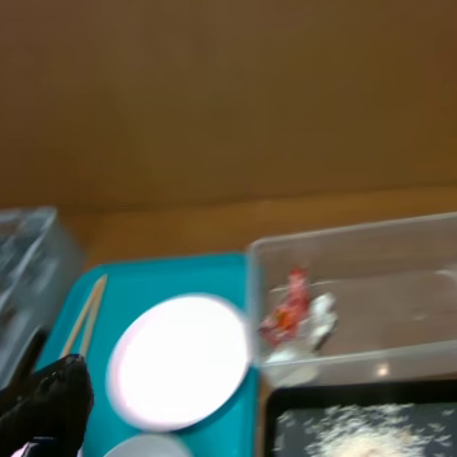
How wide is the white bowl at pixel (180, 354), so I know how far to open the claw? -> 0.189 m
